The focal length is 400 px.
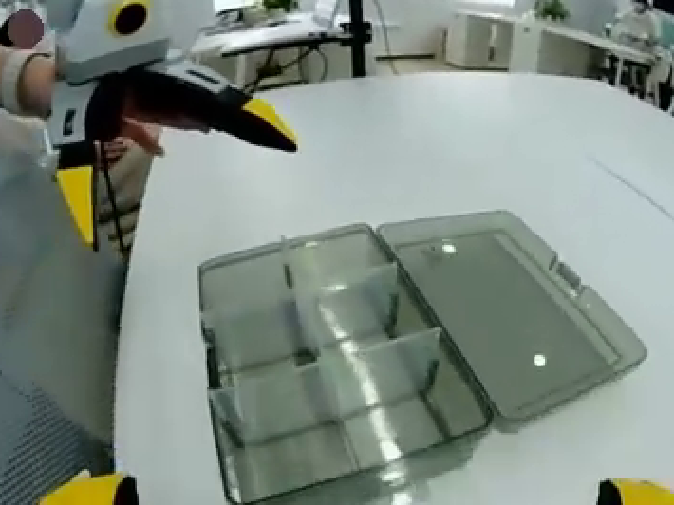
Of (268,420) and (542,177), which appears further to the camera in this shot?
(542,177)

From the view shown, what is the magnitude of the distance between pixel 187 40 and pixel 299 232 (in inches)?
182.52

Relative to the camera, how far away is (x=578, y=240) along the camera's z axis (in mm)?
316

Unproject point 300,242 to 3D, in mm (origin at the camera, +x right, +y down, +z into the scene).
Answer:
(-23, -7, 258)

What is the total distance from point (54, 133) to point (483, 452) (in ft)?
0.948

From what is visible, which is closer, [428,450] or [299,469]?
[428,450]

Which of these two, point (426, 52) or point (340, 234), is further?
point (426, 52)

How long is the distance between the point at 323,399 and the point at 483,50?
4969 mm

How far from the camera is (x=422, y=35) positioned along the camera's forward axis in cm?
440.8

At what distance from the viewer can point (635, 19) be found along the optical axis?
2611mm

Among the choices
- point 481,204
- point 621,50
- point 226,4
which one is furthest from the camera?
point 226,4

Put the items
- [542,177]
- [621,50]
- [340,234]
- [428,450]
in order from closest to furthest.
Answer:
[428,450], [340,234], [542,177], [621,50]

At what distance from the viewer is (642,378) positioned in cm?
19.6

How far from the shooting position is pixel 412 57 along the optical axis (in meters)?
4.585

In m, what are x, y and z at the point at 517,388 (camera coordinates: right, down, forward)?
(0.088, 0.065, 0.175)

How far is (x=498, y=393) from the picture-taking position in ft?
0.563

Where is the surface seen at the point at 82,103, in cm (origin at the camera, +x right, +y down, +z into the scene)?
(-14.6, -9.0, 18.7)

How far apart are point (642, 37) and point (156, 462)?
4.373 meters

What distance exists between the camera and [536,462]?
0.168 meters

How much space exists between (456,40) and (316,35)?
4.224 metres

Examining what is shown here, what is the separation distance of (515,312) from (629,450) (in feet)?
0.362

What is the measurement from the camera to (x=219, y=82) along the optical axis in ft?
0.711

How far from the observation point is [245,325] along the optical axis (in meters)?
0.213
